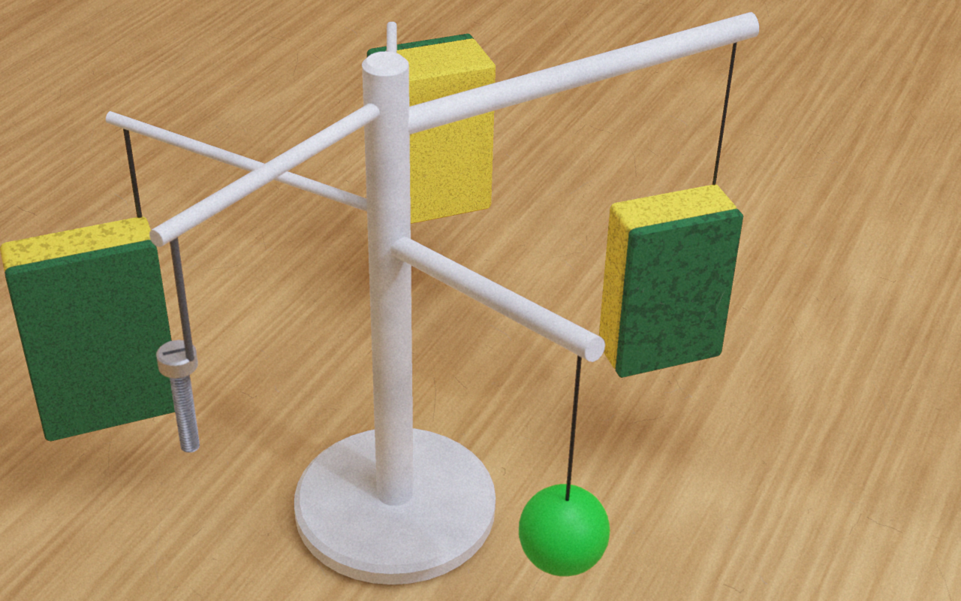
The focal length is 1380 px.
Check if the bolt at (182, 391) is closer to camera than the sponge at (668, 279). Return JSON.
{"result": true}
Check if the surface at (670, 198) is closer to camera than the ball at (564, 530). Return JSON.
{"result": false}
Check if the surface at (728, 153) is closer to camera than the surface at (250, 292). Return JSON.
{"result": false}
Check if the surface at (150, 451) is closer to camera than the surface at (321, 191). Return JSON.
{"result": false}
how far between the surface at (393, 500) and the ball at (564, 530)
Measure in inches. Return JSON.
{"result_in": 6.3}
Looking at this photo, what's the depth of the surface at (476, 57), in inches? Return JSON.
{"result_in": 30.3}
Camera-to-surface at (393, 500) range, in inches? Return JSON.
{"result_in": 28.2}
